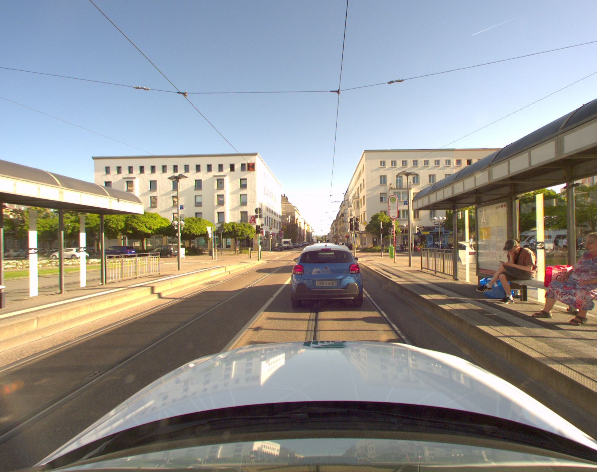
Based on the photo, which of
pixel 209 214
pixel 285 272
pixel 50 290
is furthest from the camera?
pixel 209 214

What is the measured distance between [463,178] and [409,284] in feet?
9.90

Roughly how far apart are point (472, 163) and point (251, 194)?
46.3m

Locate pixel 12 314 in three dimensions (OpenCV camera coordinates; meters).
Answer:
(-5.15, 1.42, 5.26)

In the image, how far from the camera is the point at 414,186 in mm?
46567

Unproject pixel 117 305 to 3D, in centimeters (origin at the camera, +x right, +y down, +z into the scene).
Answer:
(-418, 161, 653)

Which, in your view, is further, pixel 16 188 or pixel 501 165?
pixel 16 188

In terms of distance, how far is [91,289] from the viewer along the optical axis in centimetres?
832

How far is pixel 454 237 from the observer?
26.0 feet

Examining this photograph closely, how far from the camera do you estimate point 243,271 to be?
14.8 m

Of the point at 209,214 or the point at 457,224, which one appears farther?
the point at 209,214

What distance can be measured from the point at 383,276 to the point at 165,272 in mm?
9807

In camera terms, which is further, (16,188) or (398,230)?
(398,230)

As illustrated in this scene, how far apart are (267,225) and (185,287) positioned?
48.3m

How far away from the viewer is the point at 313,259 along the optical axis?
238 inches

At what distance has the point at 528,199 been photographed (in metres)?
34.7

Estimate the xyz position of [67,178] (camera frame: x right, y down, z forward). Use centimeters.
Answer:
(-537, -132, 674)

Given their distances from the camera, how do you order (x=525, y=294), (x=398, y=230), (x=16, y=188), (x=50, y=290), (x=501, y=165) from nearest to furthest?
1. (x=501, y=165)
2. (x=525, y=294)
3. (x=16, y=188)
4. (x=50, y=290)
5. (x=398, y=230)

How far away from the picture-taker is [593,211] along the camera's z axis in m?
51.5

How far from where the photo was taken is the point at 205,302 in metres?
7.15

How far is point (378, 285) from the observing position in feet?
28.5

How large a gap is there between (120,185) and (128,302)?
54.4 m

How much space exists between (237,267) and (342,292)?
10.8m
